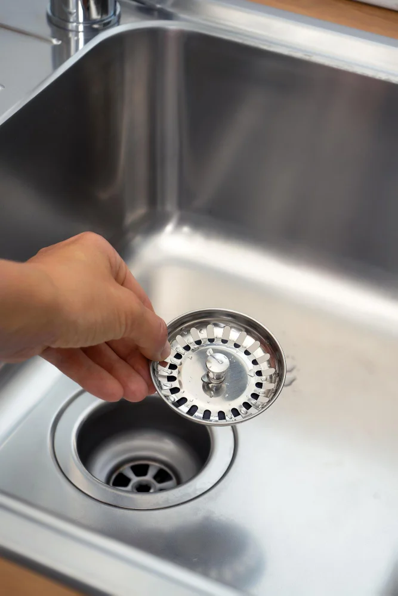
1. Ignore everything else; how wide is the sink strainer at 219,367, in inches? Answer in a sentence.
The sink strainer at 219,367 is approximately 3.2 inches in width.
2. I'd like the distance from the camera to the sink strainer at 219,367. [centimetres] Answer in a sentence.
Looking through the camera, the sink strainer at 219,367 is about 56.4 centimetres away.
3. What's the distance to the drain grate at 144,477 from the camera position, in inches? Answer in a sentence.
Looking through the camera, the drain grate at 144,477 is about 24.7 inches away.
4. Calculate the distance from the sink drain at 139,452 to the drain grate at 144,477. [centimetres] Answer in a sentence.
Going straight from the sink drain at 139,452 to the drain grate at 144,477 covers 1.8 centimetres.
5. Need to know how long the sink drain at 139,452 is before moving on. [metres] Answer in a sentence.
In real life, the sink drain at 139,452 is about 0.114 metres long.
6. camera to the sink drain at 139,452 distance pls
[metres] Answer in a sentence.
The sink drain at 139,452 lies at roughly 0.636 metres from the camera.
